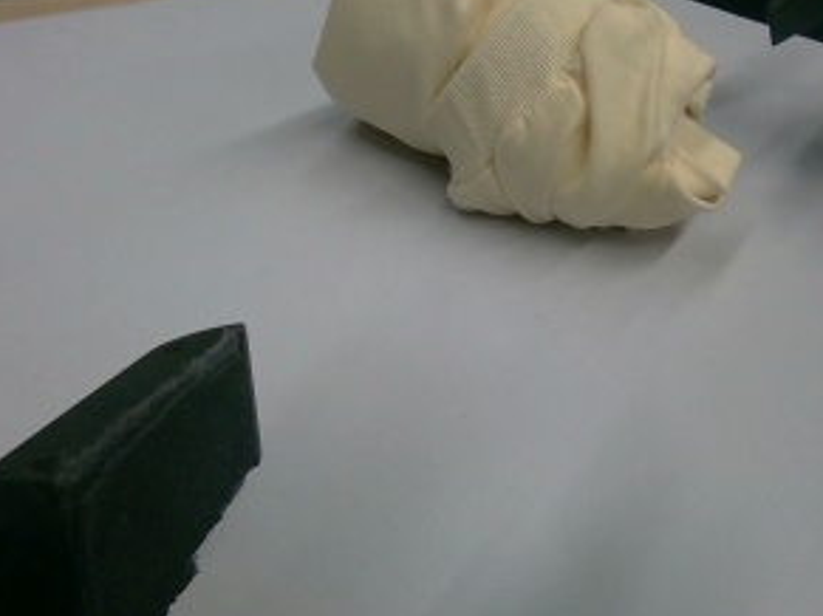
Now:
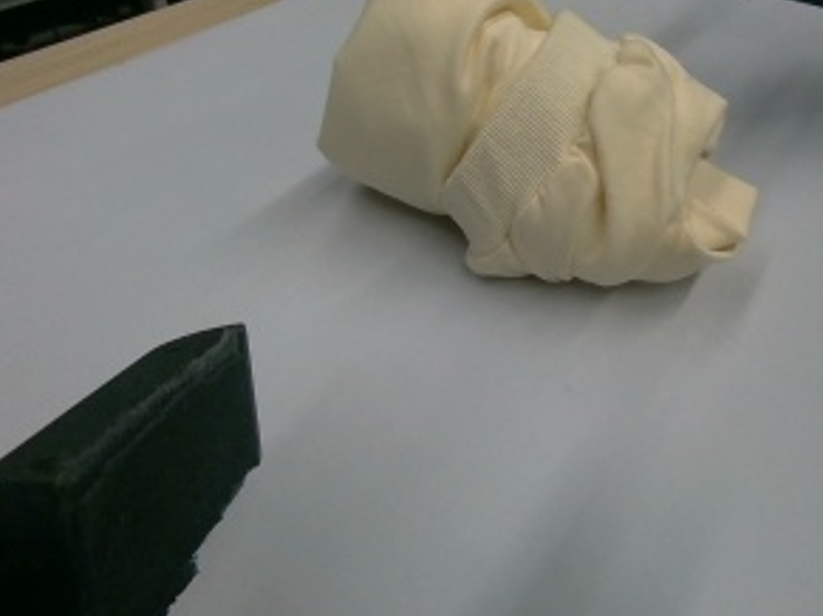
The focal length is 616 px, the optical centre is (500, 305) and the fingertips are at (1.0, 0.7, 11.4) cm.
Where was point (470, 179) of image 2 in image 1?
[459, 96]
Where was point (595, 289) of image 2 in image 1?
[576, 233]
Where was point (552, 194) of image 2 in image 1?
[537, 116]
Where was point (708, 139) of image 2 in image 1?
[695, 93]
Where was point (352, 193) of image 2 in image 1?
[345, 131]
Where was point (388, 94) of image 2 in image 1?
[388, 10]
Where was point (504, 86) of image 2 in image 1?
[502, 9]
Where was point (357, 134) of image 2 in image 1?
[354, 52]
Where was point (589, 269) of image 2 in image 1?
[569, 202]
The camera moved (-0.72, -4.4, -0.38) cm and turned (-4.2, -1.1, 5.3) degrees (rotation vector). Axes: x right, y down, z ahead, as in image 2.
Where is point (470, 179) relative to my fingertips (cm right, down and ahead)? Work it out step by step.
In image 1: (459, 96)
Lens distortion: small
Without the rotation = (459, 96) rotated by (4.2, 1.1, -5.3) degrees = (448, 49)
Shift in y = 49 − 179 = -130 px
Pixels from centre = 49 − 305 = -256 px
Depth = (focal length × move down − pixels from centre × move ahead) ÷ shift = (616 × (-4.4) − (-256) × (-0.38)) ÷ (-130) = (-2710.4 − 97.28) ÷ (-130) = -2807.68 ÷ (-130) = 21.6 cm
Right of the camera = (x − centre x) × depth ÷ focal length = (470 − 500) × 21.6 ÷ 616 = -1.1 cm
Down from the camera = (y − centre y) × depth ÷ focal length = (179 − 305) × 21.6 ÷ 616 = -4.4 cm
From the fingertips = (right, down, depth) − fingertips = (-1.1, -4.4, 21.6) − (1.0, 0.7, 11.4) = (-2.1, -5.1, 10.2) cm
Is that point where the fingertips would close? no
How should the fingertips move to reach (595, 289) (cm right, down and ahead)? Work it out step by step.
In image 1: (576, 233)
Lens distortion: small
Without the rotation = (576, 233) rotated by (4.2, 1.1, -5.3) degrees = (580, 179)
Shift in y = 179 − 289 = -110 px
Pixels from centre = 179 − 305 = -126 px
Depth = (focal length × move down − pixels from centre × move ahead) ÷ shift = (616 × (-4.4) − (-126) × (-0.38)) ÷ (-110) = (-2710.4 − 47.88) ÷ (-110) = -2758.28 ÷ (-110) = 25.1 cm
Right of the camera = (x − centre x) × depth ÷ focal length = (595 − 500) × 25.1 ÷ 616 = 3.9 cm
Down from the camera = (y − centre y) × depth ÷ focal length = (289 − 305) × 25.1 ÷ 616 = -0.7 cm
From the fingertips = (right, down, depth) − fingertips = (3.9, -0.7, 25.1) − (1.0, 0.7, 11.4) = (2.9, -1.4, 13.7) cm
Is that point where the fingertips would close? no
